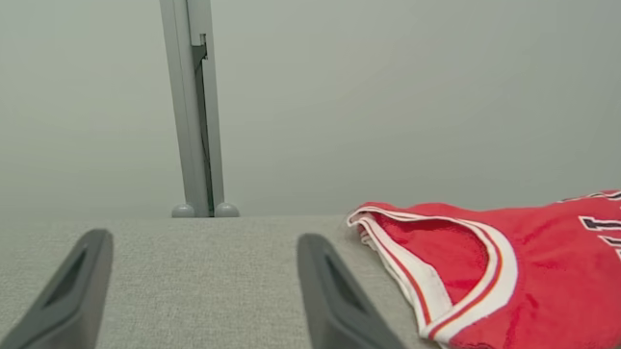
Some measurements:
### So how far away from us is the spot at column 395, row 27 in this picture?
66.4 centimetres

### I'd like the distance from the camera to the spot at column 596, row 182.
76.3 centimetres

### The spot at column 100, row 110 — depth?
67.5 centimetres

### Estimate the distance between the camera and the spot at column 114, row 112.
67.8 centimetres

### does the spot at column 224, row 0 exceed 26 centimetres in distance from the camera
Yep

